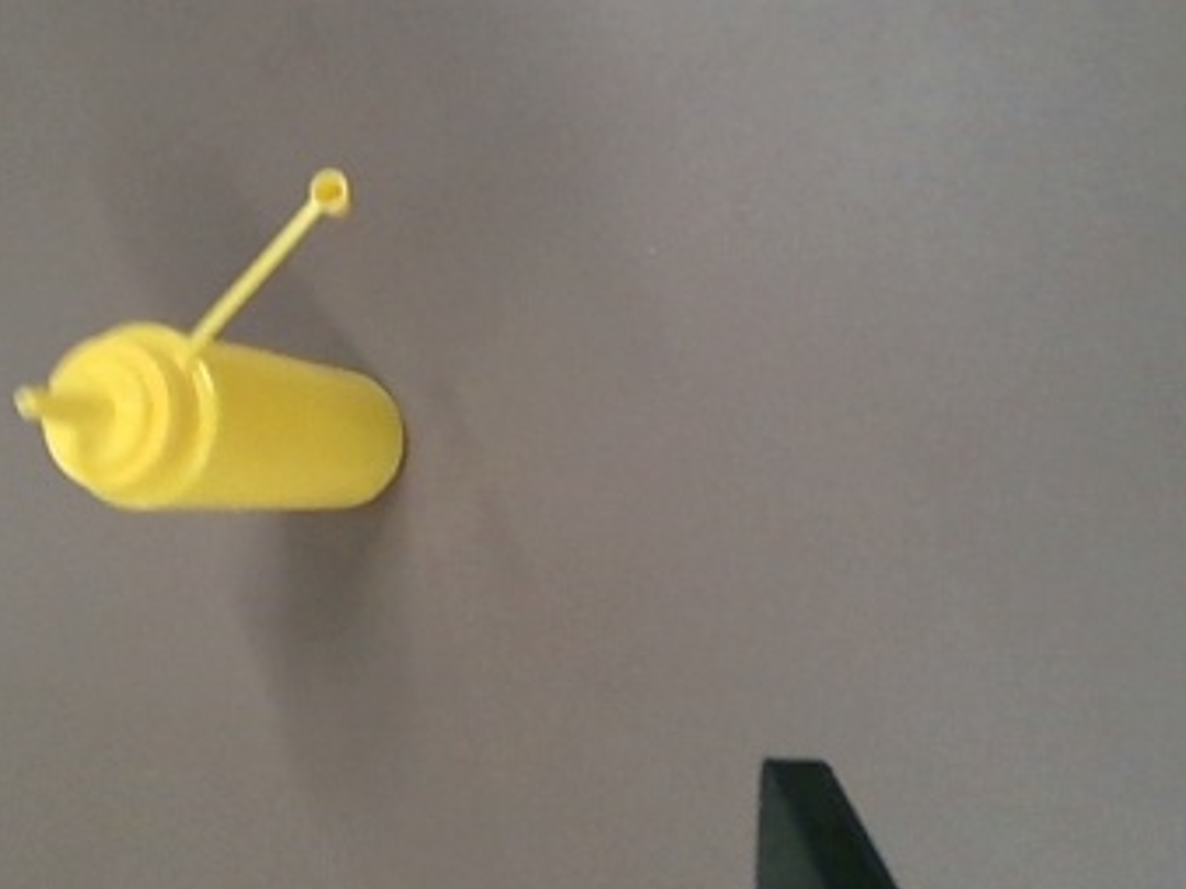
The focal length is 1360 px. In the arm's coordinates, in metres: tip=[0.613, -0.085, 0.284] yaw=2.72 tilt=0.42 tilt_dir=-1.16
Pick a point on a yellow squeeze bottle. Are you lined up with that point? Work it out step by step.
Yellow squeeze bottle: pixel (162, 414)
Where the gripper would land: (701, 614)
Error right in the picture ≈ -0.112 m
Error up in the picture ≈ 0.058 m
Picture right, in the arm's axes = (cos(yaw), sin(yaw)) = (cos(2.72), sin(2.72)) = (-0.912, 0.409)
Picture up, in the arm's axes = (-sin(yaw), cos(yaw)) = (-0.409, -0.912)
Move = error right × picture right + error up × picture up = -0.112 × (-0.912, 0.409) + 0.058 × (-0.409, -0.912) = (0.078, -0.099) m
New position = tip + move = (0.613, -0.085) + (0.078, -0.099) = (0.691, -0.184) m
Distance to move = √(0.078² + (-0.099)²) = 0.126 m
Lined up (within 0.02 m)? 0.126 ≥ 0.02, so no
